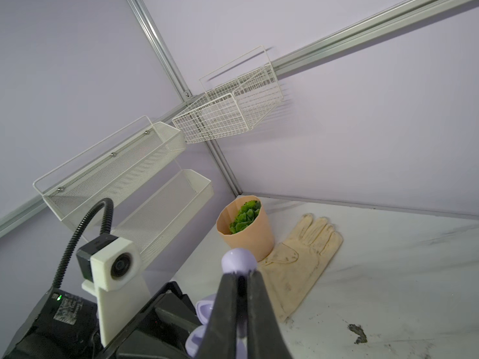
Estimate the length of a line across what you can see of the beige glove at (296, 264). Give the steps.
True span ≈ 12.5 cm
Edges: (276, 245), (315, 282)
Apparent span = √((315 − 276)² + (282 − 245)²) = 54 px
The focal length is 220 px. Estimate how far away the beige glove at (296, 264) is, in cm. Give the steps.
Distance from the camera = focal length × true span / apparent span = 220 × 12.5 / 54 = 50.9 cm
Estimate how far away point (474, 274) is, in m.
0.35
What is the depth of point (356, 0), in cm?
36.5
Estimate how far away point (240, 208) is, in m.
0.60
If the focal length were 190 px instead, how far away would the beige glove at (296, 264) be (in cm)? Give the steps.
Distance from the camera = focal length × true span / apparent span = 190 × 12.5 / 54 = 44.0 cm
